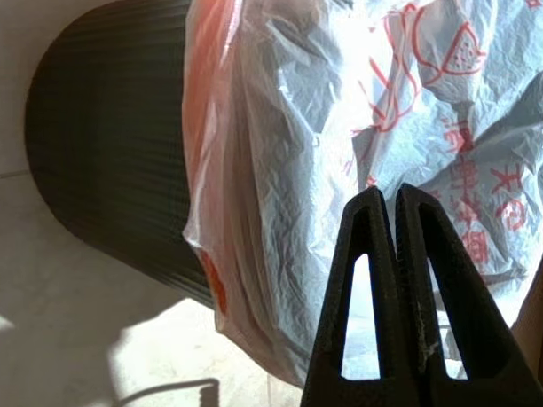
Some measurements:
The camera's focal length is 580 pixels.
1. Which is farther out, the point at [43, 315] or the point at [446, 160]?
The point at [43, 315], I'd say.
2. Is the distance from the camera to the point at [241, 264] smaller than the distance from the camera to the point at [80, 50]? Reply YES or NO.
YES
3. Tell me how far into the scene the point at [137, 292] sits, measured from the camera. Use cm. A rough figure will do.
The depth is 48cm.
4. At what distance from the camera does the point at [33, 377] appear, in cm? A rough figure will do.
Around 43cm.
5. Give me the range from the camera to the point at [129, 392]. Use cm. A rough figure will do.
That's 49cm.
